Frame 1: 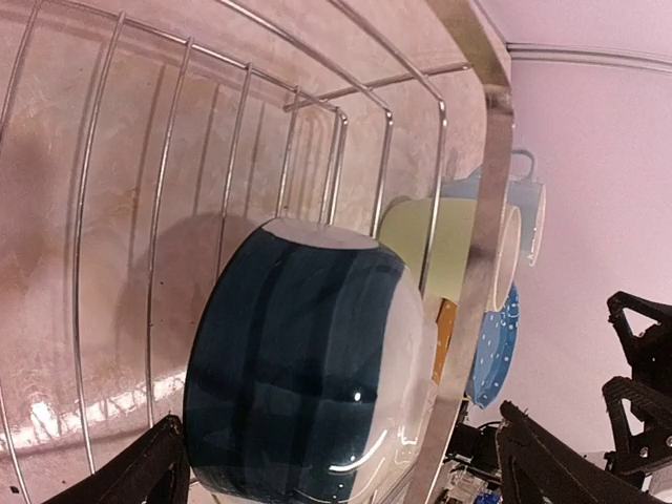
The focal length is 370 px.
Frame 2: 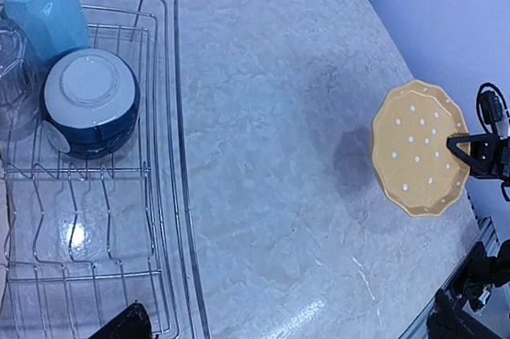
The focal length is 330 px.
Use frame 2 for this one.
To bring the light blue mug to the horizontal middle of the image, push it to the right.
